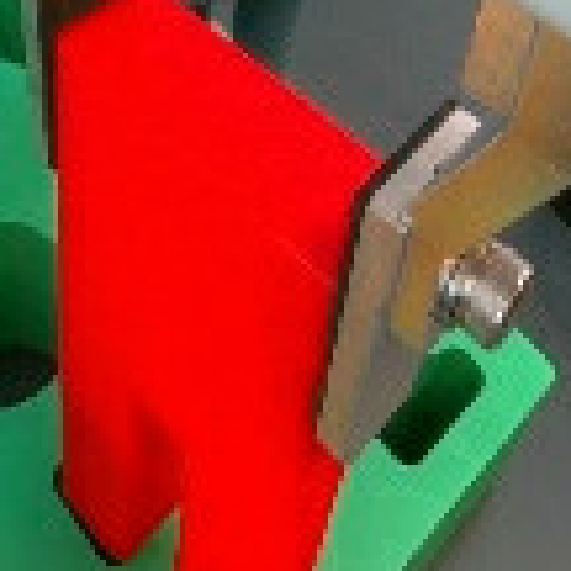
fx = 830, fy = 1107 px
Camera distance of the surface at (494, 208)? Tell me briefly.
Close to 4.1 in.
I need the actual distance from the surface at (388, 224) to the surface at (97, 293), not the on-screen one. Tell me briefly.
Best guess: 3.1 in.
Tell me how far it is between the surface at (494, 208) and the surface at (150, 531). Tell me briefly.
Roughly 5.2 in.
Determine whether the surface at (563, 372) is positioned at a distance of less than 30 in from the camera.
Yep.
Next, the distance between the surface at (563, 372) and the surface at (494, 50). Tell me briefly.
Somewhere around 9.6 in.
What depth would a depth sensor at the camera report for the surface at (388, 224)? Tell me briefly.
Maybe 4.2 in.
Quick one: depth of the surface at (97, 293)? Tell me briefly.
Maybe 6.6 in.
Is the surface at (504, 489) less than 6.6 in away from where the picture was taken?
Nope.
